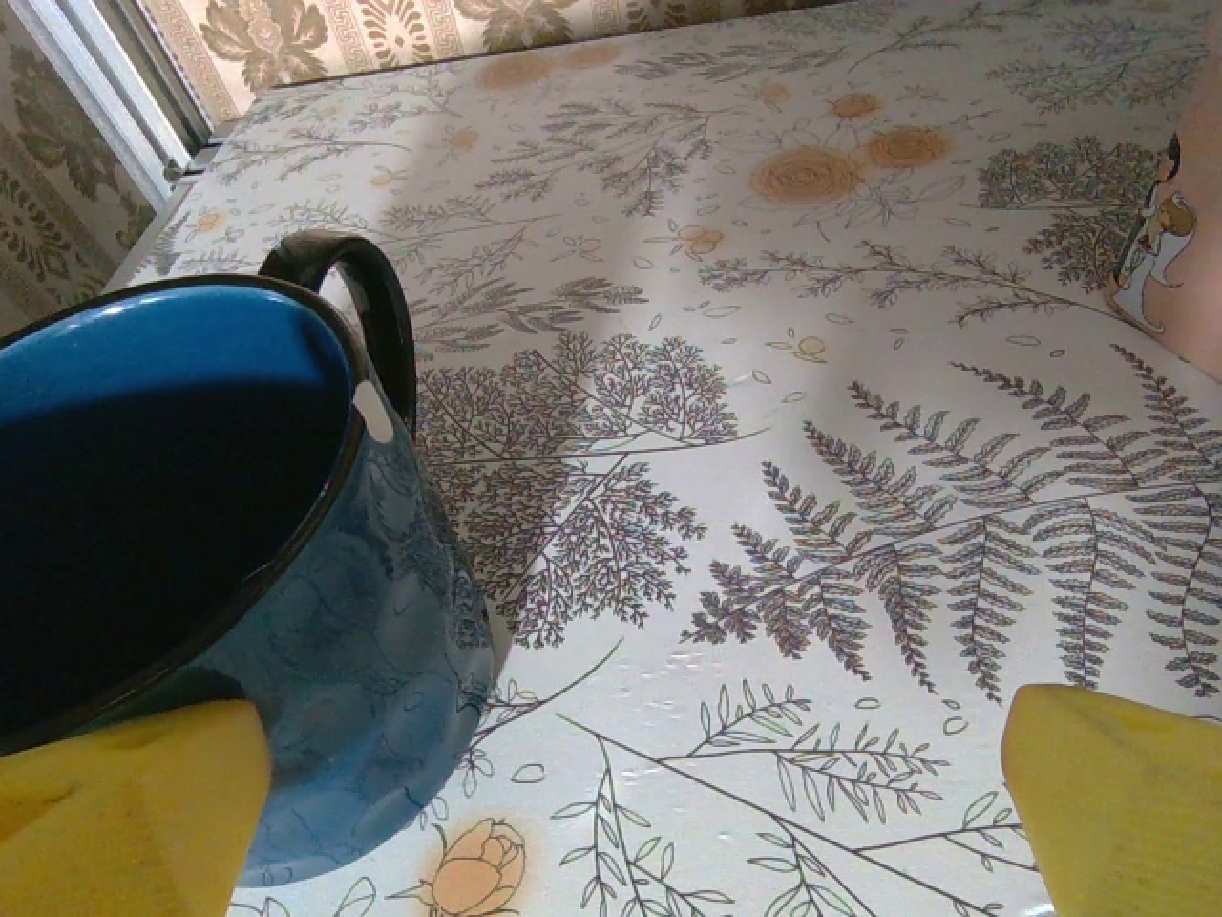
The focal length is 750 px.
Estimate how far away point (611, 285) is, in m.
0.255
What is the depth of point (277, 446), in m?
0.153
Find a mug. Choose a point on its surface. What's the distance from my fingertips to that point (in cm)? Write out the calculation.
Where the fingertips would meet: pixel (631, 731), depth ≈ 9.4 cm
Mug: pixel (222, 516), depth ≈ 16.0 cm
Ahead = object depth − fingertip depth = 16.0 − 9.4 = 6.6 cm
Right of the fingertips ≈ -8.7 cm
Down from the fingertips ≈ -2.2 cm
Straight-line distance = √(ahead² + right² + down²) = √(6.6² + (-8.7)² + (-2.2)²) = 11.1 cm
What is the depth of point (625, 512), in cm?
19.4
